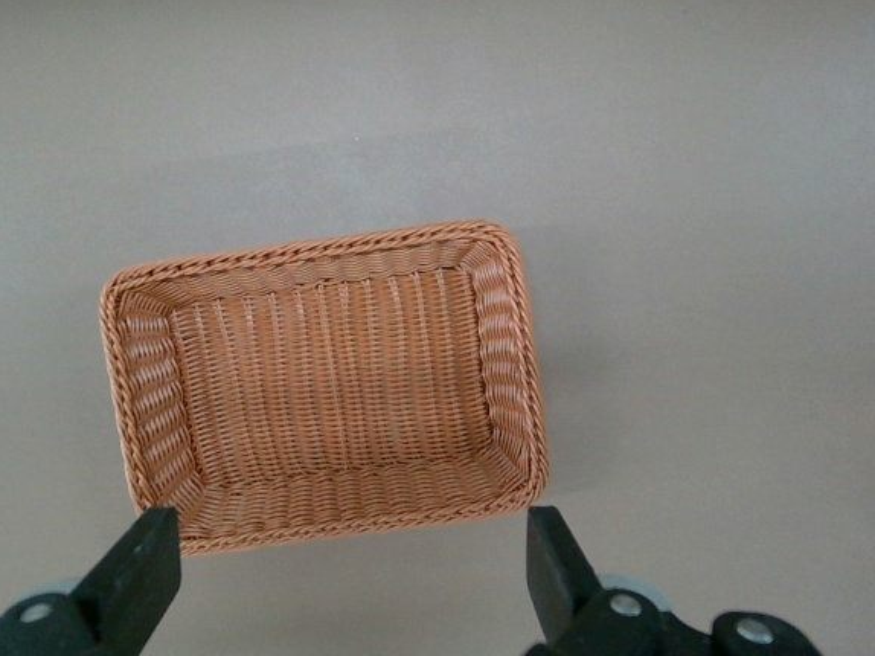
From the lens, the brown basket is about 47.0 cm away.
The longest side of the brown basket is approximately 33.9 cm.
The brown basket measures 23.8 cm across.
